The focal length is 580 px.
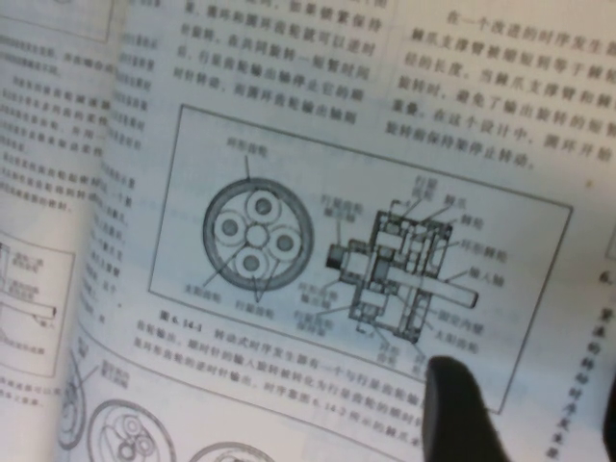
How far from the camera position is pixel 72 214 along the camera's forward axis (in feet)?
0.57

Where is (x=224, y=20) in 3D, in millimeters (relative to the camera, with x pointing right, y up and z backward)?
(-20, 54, -141)

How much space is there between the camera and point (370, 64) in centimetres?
13.2

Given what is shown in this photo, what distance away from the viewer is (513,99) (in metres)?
0.13

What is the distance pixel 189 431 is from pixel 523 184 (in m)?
0.11

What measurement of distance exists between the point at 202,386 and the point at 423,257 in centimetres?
6.9

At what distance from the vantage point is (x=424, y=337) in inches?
5.44

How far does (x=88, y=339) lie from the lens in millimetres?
173

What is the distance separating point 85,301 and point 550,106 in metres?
0.14

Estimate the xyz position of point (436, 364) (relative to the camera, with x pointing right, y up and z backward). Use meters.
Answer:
(0.025, -0.023, -0.112)

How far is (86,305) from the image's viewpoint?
0.569 ft

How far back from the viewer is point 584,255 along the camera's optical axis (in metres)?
0.12

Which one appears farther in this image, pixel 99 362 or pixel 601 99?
pixel 99 362

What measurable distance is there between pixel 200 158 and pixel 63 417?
3.90 inches

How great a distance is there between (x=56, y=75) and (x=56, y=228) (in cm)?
4.5

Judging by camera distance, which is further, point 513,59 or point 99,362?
point 99,362

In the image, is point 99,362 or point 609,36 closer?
point 609,36

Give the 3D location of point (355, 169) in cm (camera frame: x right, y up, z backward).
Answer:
(1.2, 1.7, -13.6)

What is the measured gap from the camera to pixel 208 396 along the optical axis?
0.16m

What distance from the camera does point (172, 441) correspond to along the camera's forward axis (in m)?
0.16
